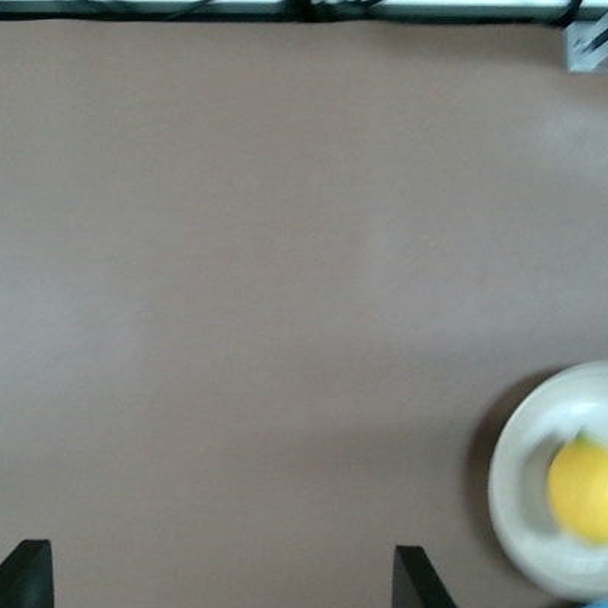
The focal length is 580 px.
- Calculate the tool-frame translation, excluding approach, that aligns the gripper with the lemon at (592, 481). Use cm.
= 26.9 to the right; 6.2 down
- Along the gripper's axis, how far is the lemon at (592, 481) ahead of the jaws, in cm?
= 28.1
